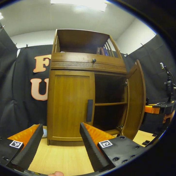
| nearest to cam (the wooden shoe cabinet at x=86, y=61|the dark vertical handle at x=89, y=110) | the dark vertical handle |
| the spot at x=63, y=62 depth estimate | 471 millimetres |
| 3D dist the dark vertical handle at x=89, y=110 to the wooden shoe cabinet at x=86, y=61 | 357 millimetres |
| depth order the spot at x=116, y=93 vs the spot at x=45, y=87 - farther | the spot at x=45, y=87 |
| the spot at x=122, y=114 vs the spot at x=33, y=59 closest | the spot at x=122, y=114 |
